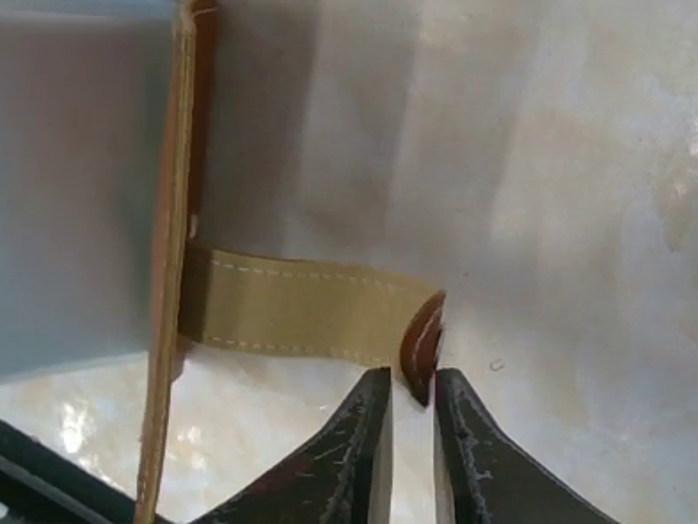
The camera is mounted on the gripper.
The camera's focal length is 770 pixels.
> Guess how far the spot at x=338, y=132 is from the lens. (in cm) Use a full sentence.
Along the camera's viewing axis, the spot at x=338, y=132 is 18.6 cm out.
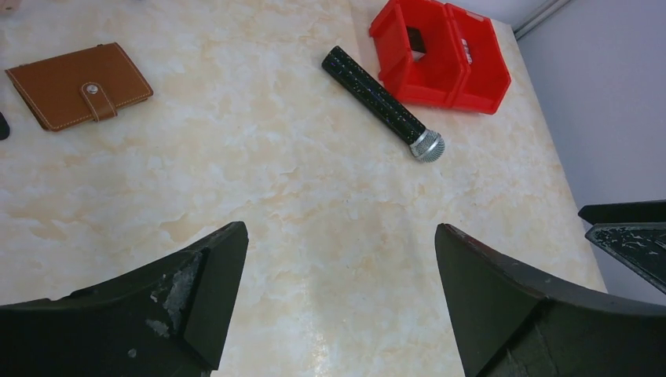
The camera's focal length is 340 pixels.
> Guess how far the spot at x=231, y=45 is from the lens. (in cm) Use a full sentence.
Along the camera's viewing axis, the spot at x=231, y=45 is 46.2 cm out.
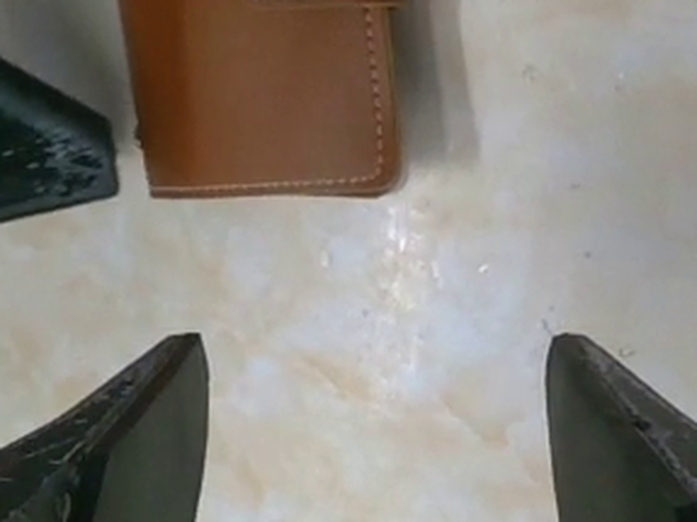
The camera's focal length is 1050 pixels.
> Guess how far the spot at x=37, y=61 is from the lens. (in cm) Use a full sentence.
Along the camera's viewing axis, the spot at x=37, y=61 is 29.7 cm out.
